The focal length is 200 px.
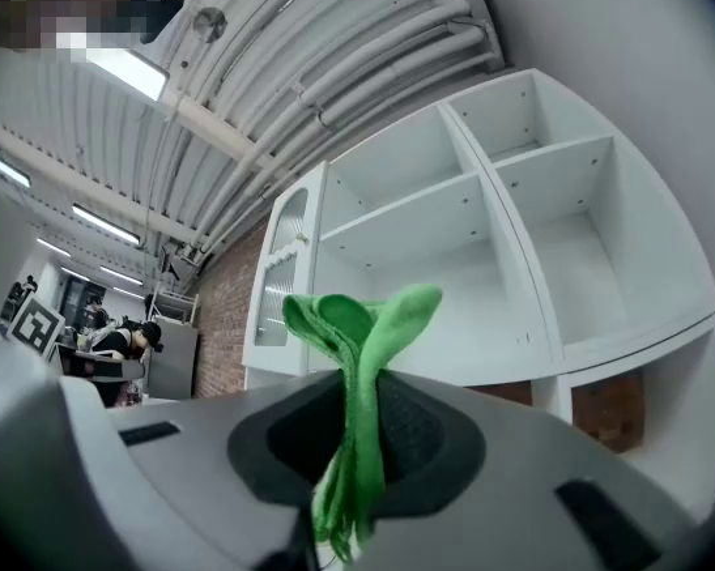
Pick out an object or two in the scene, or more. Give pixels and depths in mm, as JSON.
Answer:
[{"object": "green cloth", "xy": [362, 369], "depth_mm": 101}]

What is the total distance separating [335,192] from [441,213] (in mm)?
364

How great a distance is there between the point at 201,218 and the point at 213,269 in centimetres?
75.2

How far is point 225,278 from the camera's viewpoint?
1.956 meters

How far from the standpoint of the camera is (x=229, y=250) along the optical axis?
222.8 centimetres

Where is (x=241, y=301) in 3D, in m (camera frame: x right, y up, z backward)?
(-0.949, -0.137, -1.488)

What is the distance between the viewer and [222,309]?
5.717ft

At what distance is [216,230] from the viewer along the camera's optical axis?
190.4 cm

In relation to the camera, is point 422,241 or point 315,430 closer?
point 315,430

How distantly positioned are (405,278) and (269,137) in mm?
1248

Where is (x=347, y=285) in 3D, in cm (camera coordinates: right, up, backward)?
(-2.9, 0.0, -54.7)

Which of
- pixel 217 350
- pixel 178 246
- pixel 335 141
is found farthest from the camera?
pixel 178 246

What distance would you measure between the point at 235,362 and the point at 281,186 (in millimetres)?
1409

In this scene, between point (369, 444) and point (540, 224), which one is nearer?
point (369, 444)

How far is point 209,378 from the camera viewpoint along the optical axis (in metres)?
1.579

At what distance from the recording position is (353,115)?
3.082ft

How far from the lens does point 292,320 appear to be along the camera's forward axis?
11.3 centimetres

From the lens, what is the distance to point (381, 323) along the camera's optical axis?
0.108 metres
